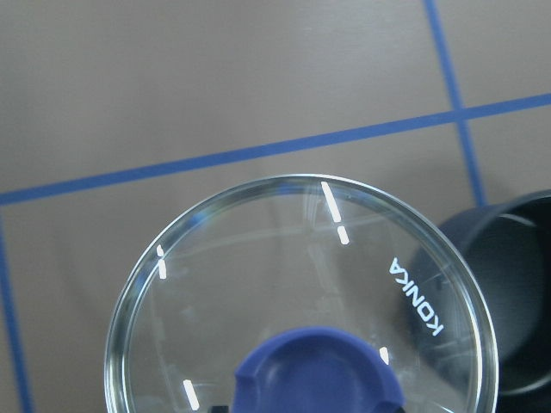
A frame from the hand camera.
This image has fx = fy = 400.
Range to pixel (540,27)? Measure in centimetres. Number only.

35.2

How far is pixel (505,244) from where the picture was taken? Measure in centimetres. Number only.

33.4

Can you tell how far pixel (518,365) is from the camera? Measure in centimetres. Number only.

32.6

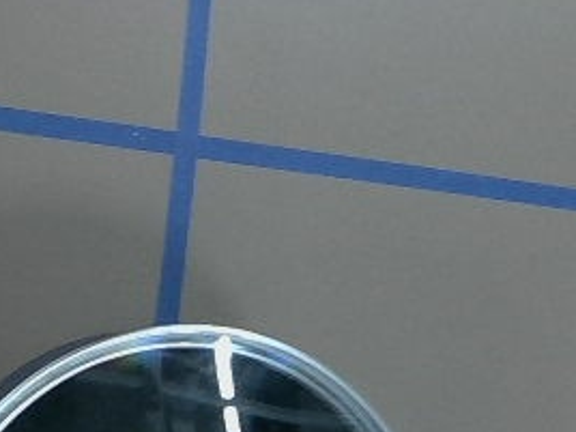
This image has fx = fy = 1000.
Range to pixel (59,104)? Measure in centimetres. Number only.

40.5

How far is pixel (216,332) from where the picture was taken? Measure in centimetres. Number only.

33.7

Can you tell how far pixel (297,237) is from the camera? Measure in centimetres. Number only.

43.7

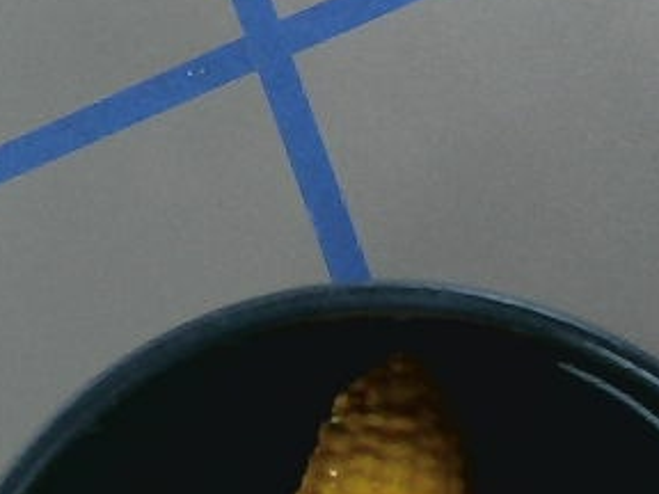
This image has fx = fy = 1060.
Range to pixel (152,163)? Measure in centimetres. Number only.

28.3

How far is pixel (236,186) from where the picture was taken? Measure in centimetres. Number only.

27.6

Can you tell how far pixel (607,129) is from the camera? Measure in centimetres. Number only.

25.2

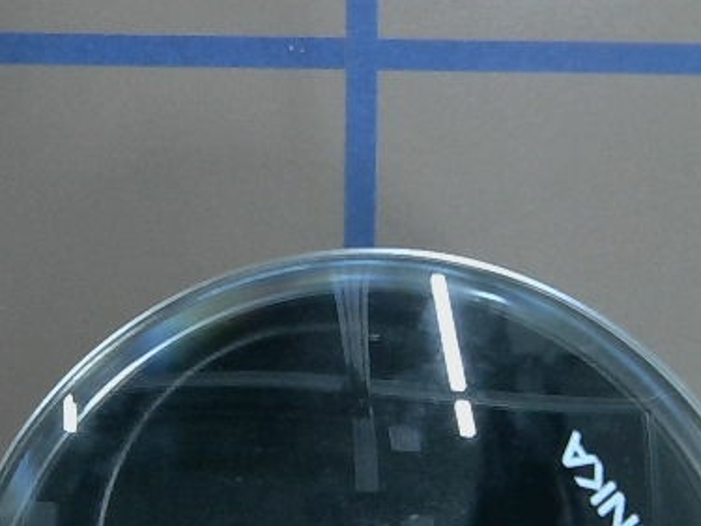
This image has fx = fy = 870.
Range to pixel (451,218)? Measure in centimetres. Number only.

27.7

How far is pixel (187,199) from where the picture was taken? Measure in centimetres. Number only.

27.2

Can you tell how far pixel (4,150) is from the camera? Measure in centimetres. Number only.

27.0

